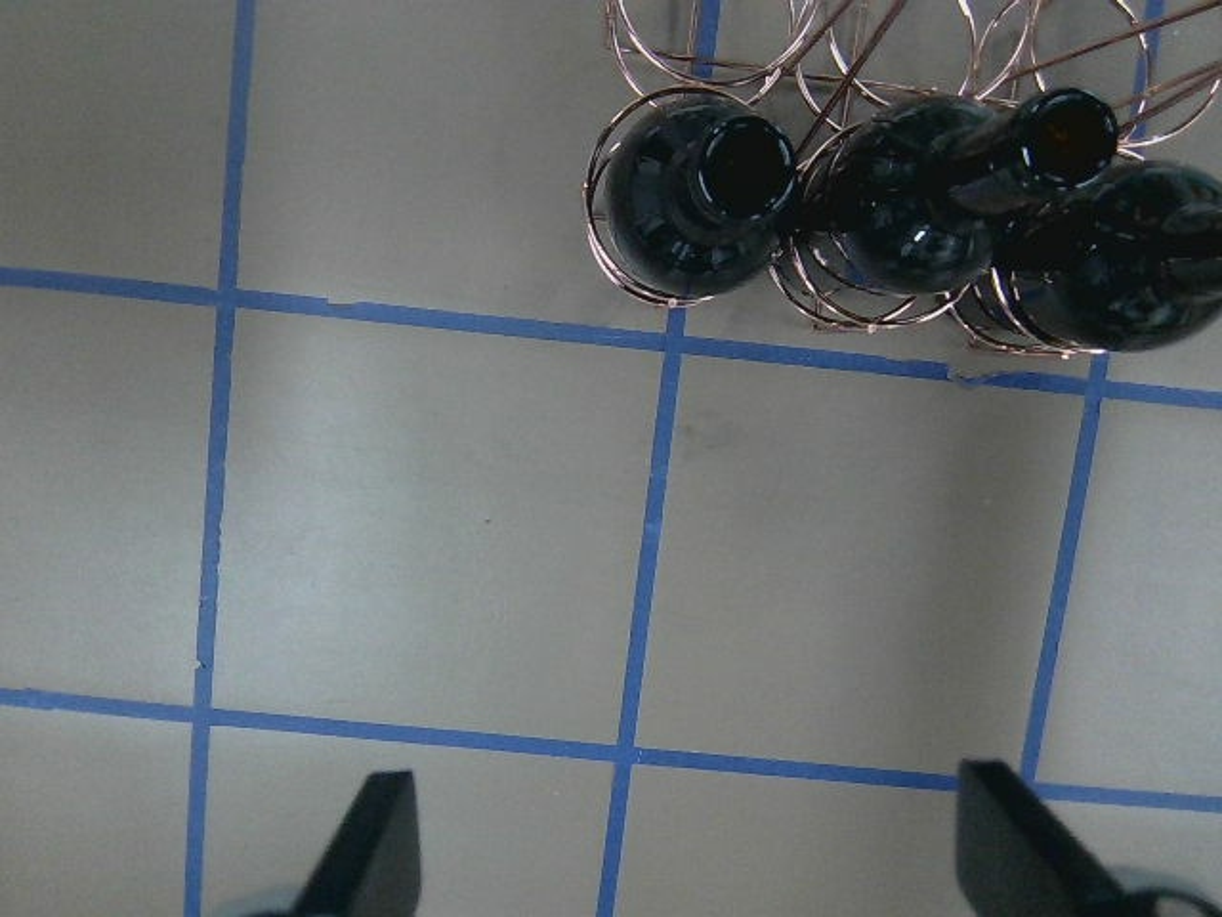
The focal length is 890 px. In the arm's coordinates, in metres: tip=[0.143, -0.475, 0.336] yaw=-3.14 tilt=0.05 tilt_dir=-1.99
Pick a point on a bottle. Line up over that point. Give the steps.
Bottle: at (701, 180)
Going straight down, the gripper lands at: (626, 521)
Offset right in the image ≈ 0.014 m
Offset up in the image ≈ 0.125 m
Image right, in the arm's axes = (cos(yaw), sin(yaw)) = (cos(-3.14), sin(-3.14)) = (-1.000, -0.002)
Image up, in the arm's axes = (-sin(yaw), cos(yaw)) = (0.002, -1.000)
Move = offset right · image right + offset up · image up = 0.014 · (-1.000, -0.002) + 0.125 · (0.002, -1.000) = (-0.014, -0.125) m
New position = tip + move = (0.143, -0.475) + (-0.014, -0.125) = (0.129, -0.600) m
Distance to move = √((-0.014)² + (-0.125)²) = 0.126 m
Lined up before moving (within 0.02 m)? 0.126 ≥ 0.02, so no
